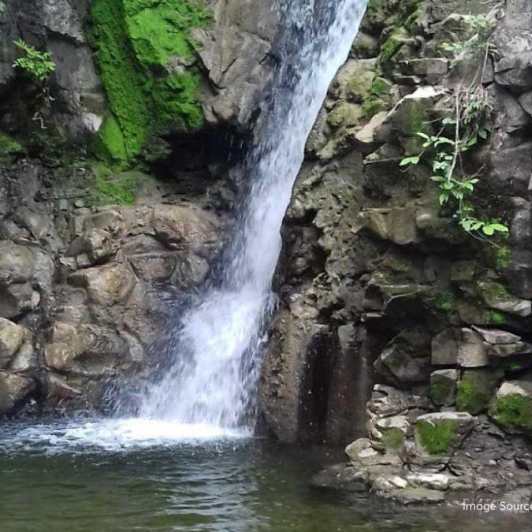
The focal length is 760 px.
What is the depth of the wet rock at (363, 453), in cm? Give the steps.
Edge pixels: (344, 452), (380, 452)
Real size: about 35.3 cm
Size in the image = 380 - 344 = 36 px
Depth = focal length * real size / size in the image = 760 * 35.3 / 36 = 745.2 cm
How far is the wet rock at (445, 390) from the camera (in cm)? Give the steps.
Edge pixels: (445, 369), (445, 406)
Real size: about 38.3 cm
Size in the image = 406 - 369 = 37 px
Depth = focal length * real size / size in the image = 760 * 38.3 / 37 = 786.7 cm
